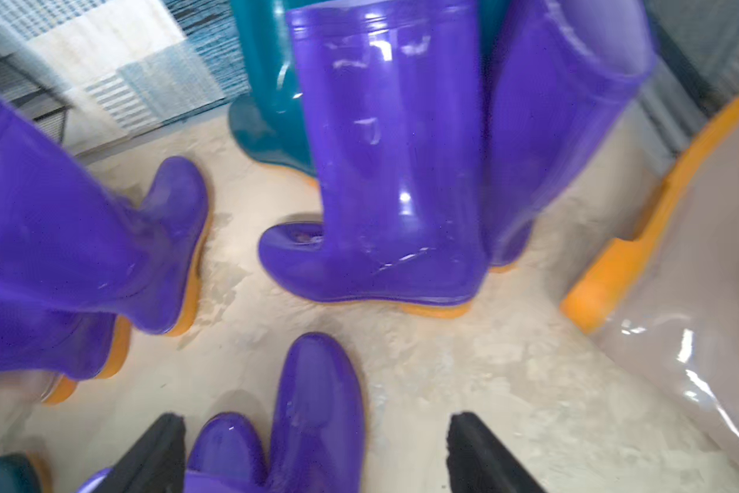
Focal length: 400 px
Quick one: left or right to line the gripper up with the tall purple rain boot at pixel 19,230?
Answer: Left.
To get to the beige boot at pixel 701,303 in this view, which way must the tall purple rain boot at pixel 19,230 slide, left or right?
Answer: Right.
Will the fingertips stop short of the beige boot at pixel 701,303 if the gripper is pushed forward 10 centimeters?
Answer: Yes.
